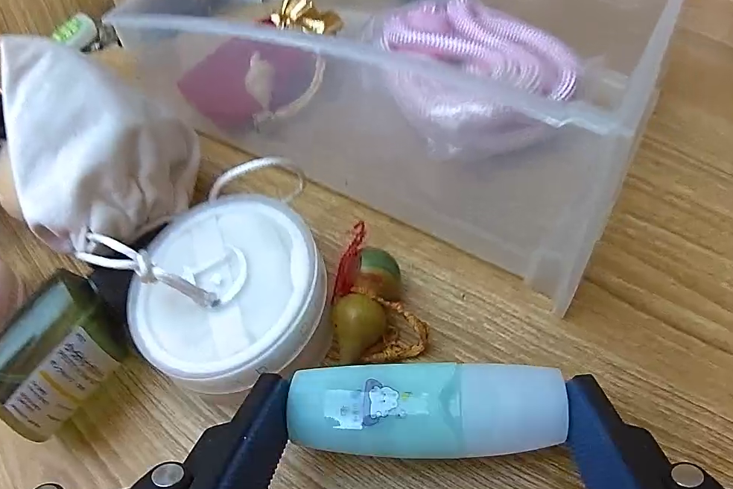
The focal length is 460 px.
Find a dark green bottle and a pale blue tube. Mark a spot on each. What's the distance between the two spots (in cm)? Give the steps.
Dark green bottle: pixel (60, 345), depth ≈ 10.9 cm
Pale blue tube: pixel (366, 409), depth ≈ 10.5 cm
Offset in the image plane ≈ 10.1 cm
Depth offset = 10.9 − 10.5 = 0.4 cm
Straight-line distance = √(offset in the image plane² + depth offset²) = √(10.1² + 0.4²) = 10.1 cm
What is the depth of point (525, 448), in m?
0.106
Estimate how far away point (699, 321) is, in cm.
14.4
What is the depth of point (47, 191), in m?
0.115
